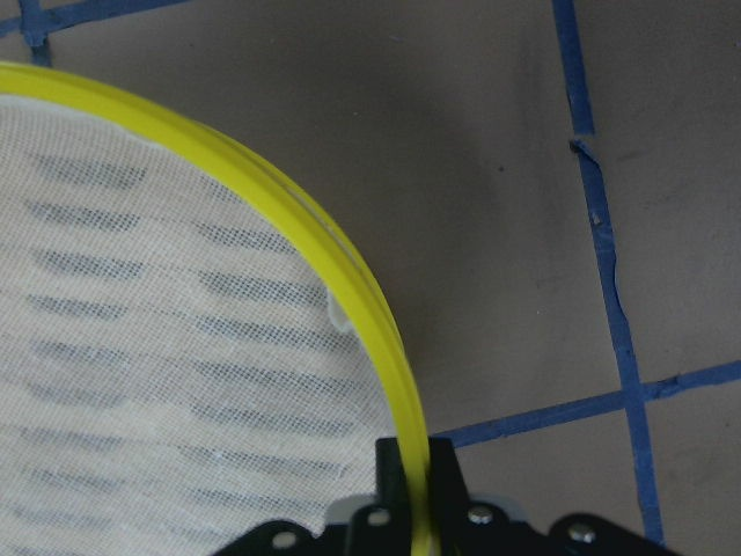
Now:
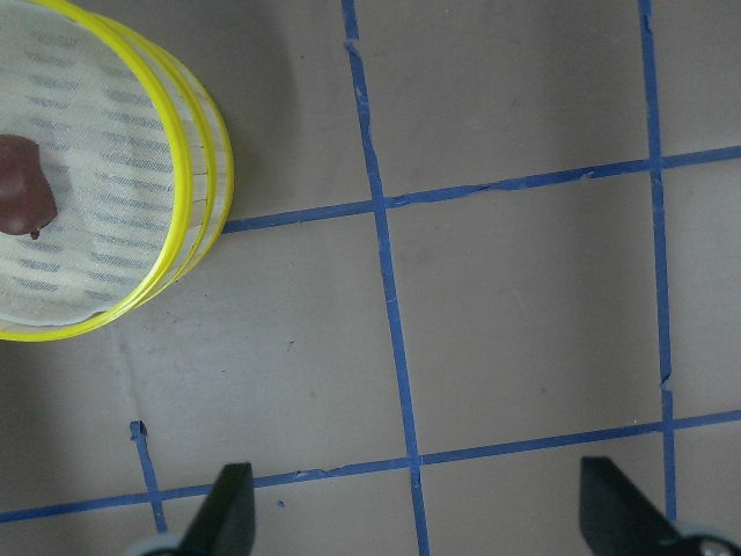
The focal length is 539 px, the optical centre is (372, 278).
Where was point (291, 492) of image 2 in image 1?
out of view
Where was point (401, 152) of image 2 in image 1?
[668, 310]
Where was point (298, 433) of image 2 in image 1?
out of view
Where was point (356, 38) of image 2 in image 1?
[590, 132]
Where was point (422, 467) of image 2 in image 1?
out of view
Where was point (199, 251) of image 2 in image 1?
hidden
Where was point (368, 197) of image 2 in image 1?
[616, 386]
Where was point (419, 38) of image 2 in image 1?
[693, 127]
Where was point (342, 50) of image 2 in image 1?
[567, 154]
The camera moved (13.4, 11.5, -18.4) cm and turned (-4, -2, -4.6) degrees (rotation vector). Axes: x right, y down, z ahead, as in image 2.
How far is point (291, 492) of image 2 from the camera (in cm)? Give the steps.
In image 1: out of view, so can't triangulate
Depth by eye ≈ 50.7 cm
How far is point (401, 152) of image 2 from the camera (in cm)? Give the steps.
In image 1: (668, 310)
Lens distortion: small
Corrected for the turn = (668, 310) rotated by (4, 2, 4.6) degrees = (690, 297)
Disparity in x = 690 - 401 = 289 px
Pixels from centre = 690 - 372 = 318 px
Depth = (focal length * move right - pixels from centre * move ahead) / disparity = (539 * 13.4 - 318 * (-18.4)) / 289 = (7222.6 - (-5851.2)) / 289 = 13073.8 / 289 = 45.2 cm
